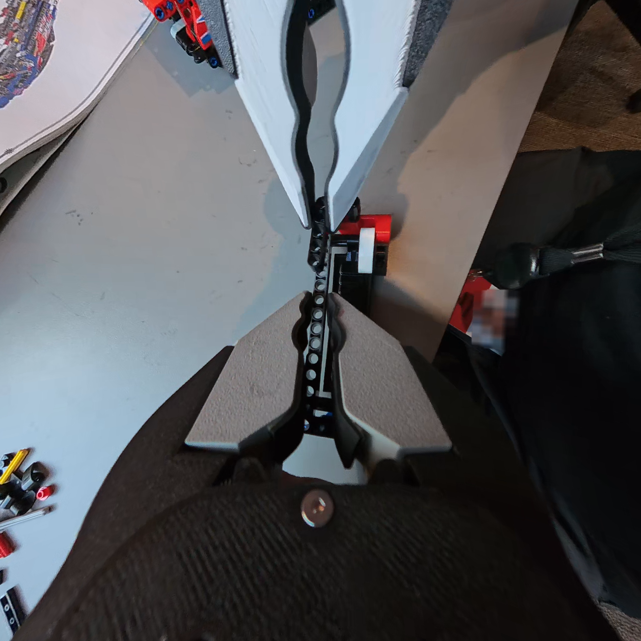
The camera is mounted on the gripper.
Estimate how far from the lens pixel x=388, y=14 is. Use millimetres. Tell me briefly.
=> Pixel x=388, y=14 has a depth from the camera of 79 millimetres.
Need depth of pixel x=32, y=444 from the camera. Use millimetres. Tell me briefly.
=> Pixel x=32, y=444 has a depth from the camera of 180 millimetres.
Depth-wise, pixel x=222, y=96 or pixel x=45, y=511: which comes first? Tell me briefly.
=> Of pixel x=222, y=96 and pixel x=45, y=511, nearest the camera position is pixel x=45, y=511.
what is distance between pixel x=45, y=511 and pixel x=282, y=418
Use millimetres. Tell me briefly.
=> Taking depth into account, pixel x=45, y=511 and pixel x=282, y=418 are 213 millimetres apart.
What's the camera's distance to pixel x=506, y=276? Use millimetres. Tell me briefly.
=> Pixel x=506, y=276 appears at a camera distance of 170 millimetres.
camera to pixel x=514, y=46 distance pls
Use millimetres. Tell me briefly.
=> Seen from the camera, pixel x=514, y=46 lies at a depth of 180 millimetres.
